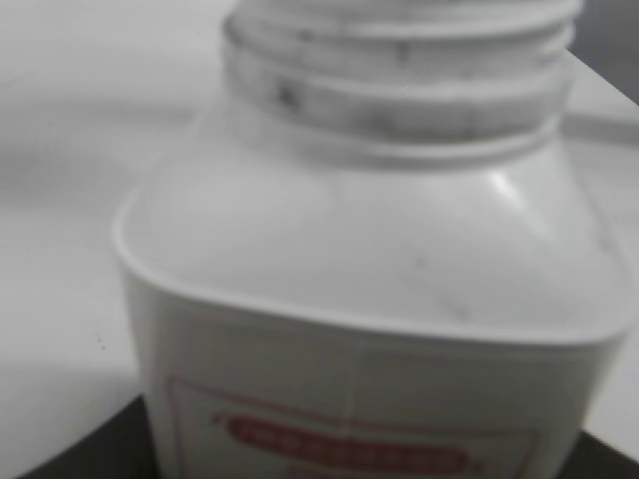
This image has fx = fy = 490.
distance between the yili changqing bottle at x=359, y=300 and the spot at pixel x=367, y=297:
0.003 meters
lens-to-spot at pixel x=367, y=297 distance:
0.158 meters
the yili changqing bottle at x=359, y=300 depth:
0.156 meters
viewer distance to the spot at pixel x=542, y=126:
0.316 meters
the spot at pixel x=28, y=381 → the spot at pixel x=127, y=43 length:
0.285 meters
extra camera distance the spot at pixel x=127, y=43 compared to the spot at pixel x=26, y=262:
0.186 meters
